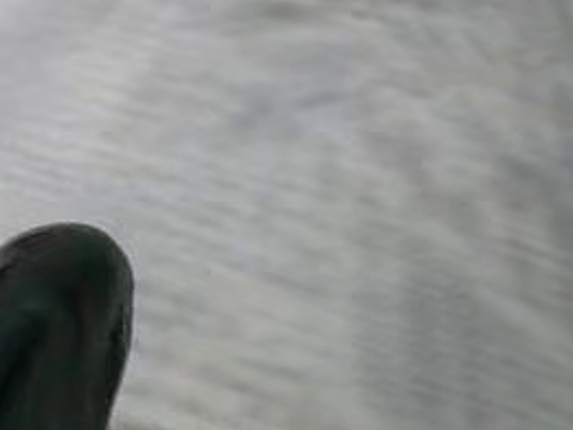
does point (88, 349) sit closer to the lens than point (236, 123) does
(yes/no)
yes
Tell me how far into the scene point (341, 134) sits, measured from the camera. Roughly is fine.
45 centimetres
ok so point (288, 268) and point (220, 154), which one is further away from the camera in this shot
point (220, 154)
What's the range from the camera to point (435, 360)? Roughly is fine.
33 centimetres
